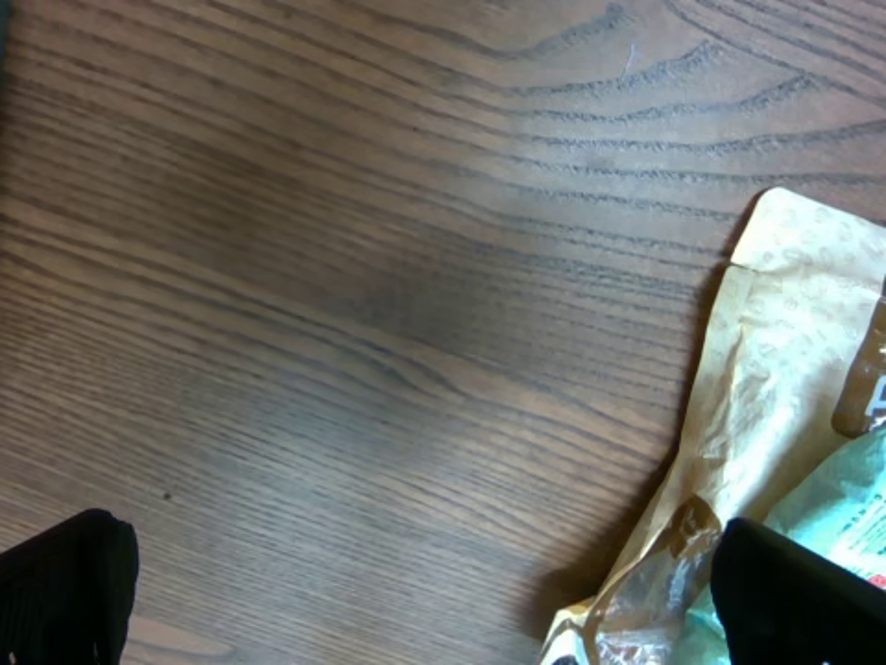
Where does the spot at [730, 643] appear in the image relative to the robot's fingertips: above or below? below
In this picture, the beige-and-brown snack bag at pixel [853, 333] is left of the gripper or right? right
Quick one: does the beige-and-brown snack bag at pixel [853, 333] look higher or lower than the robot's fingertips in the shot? higher
